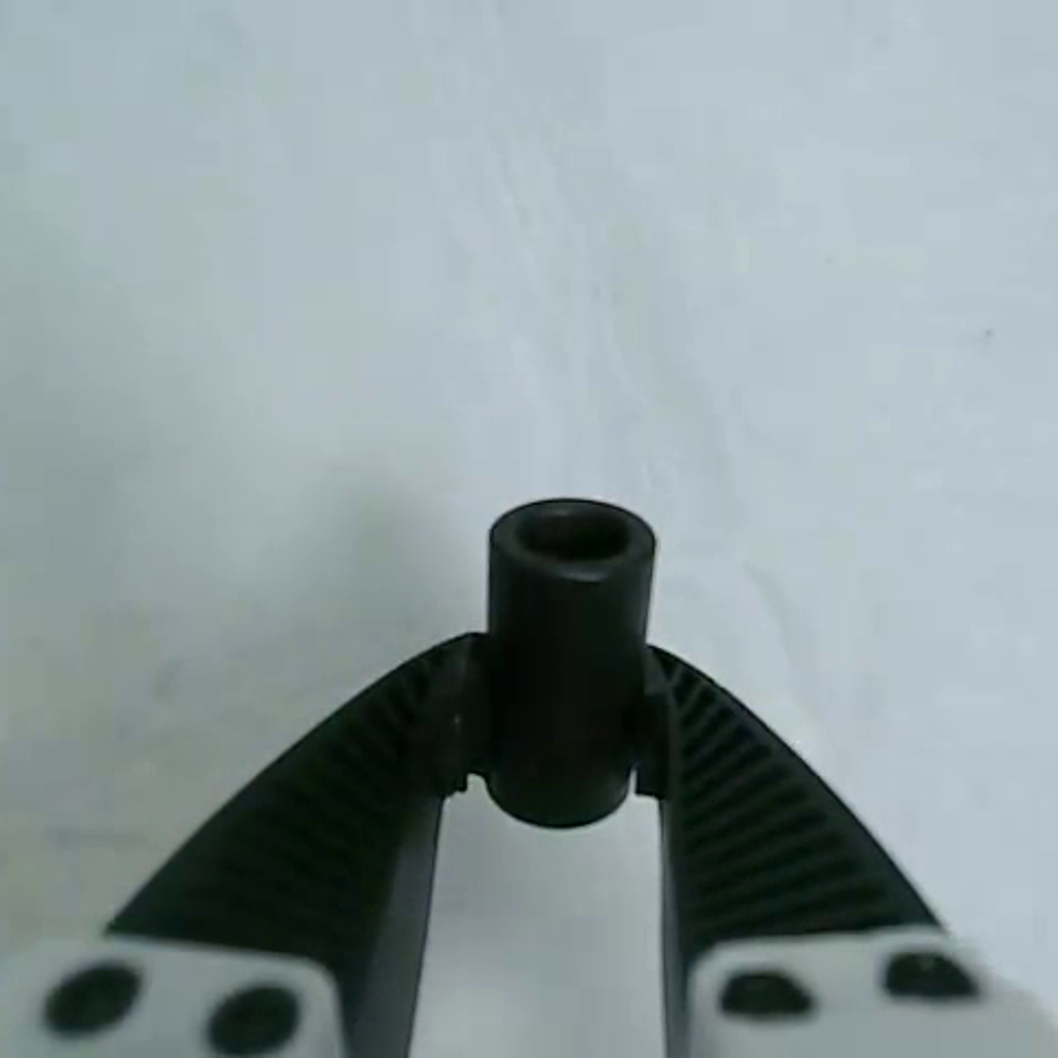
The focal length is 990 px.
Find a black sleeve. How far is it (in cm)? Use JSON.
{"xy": [567, 631], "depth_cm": 12.0}
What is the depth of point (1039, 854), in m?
0.164
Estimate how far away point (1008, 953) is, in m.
0.163
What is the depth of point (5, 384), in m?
0.189
